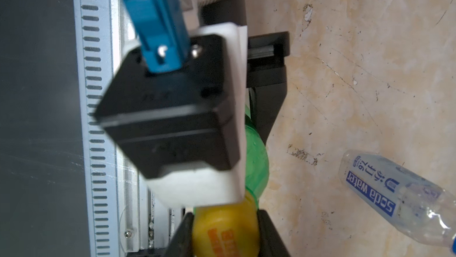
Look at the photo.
Does the bottle near column 256, row 160 appear on the left or right relative to the tool tip?
a: right
b: left
a
gripper pushed 0.09 metres where it points... still short of the bottle near column 256, row 160?
a: Yes
b: No
b
Tell me how far the end effector's fingertips are from the yellow cap near column 226, row 240.
a: 0.032 metres
b: 0.018 metres
b
